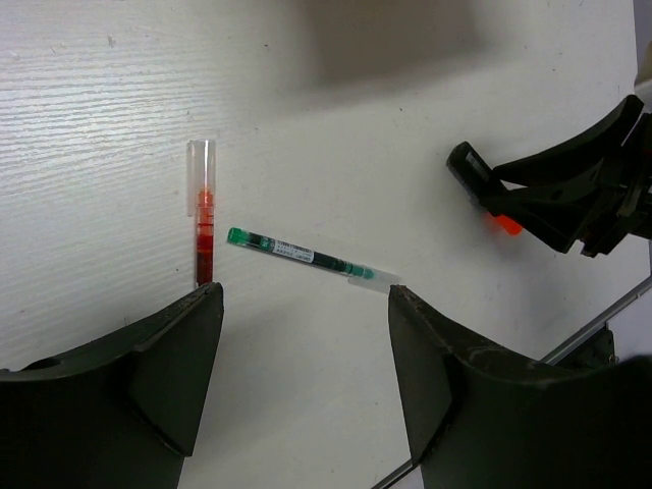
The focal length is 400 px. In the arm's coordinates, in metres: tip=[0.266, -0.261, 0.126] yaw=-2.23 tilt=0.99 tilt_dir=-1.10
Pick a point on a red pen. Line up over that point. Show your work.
Red pen: pixel (202, 165)
Where the gripper would land: (213, 271)
Offset right in the picture ≈ -0.006 m
Offset up in the picture ≈ 0.064 m
Picture right, in the arm's axes = (cos(yaw), sin(yaw)) = (cos(-2.23), sin(-2.23)) = (-0.612, -0.790)
Picture up, in the arm's axes = (-sin(yaw), cos(yaw)) = (0.790, -0.612)
Move = offset right × picture right + offset up × picture up = -0.006 × (-0.612, -0.790) + 0.064 × (0.790, -0.612) = (0.054, -0.034) m
Target = tip + move = (0.266, -0.261) + (0.054, -0.034) = (0.320, -0.295) m
Distance to move = √(0.054² + (-0.034)²) = 0.064 m
Lined up to begin with (within 0.02 m)? 0.064 ≥ 0.02, so no
